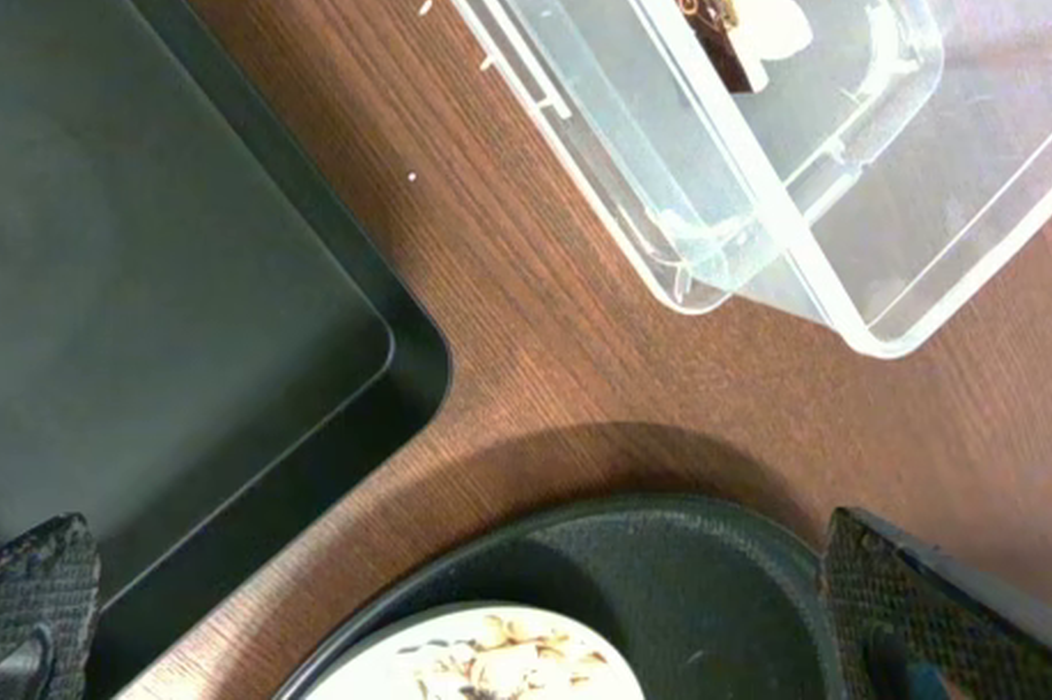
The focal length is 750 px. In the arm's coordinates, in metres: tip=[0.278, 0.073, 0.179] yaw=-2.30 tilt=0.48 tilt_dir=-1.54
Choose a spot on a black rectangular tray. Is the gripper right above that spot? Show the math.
Black rectangular tray: pixel (79, 317)
Where the gripper would land: (280, 314)
Error right in the image ~ -0.066 m
Error up in the image ~ 0.002 m
Image right, in the arm's axes = (cos(yaw), sin(yaw)) = (cos(-2.30), sin(-2.30)) = (-0.666, -0.746)
Image up, in the arm's axes = (-sin(yaw), cos(yaw)) = (0.746, -0.666)
Move = error right * image right + error up * image up = -0.066 * (-0.666, -0.746) + 0.002 * (0.746, -0.666) = (0.045, 0.048) m
Target = tip + move = (0.278, 0.073) + (0.045, 0.048) = (0.323, 0.121) m
Length of the move = sqrt(0.045**2 + 0.048**2) = 0.066 m
Lined up (within 0.02 m)? 0.066 >= 0.02, so no
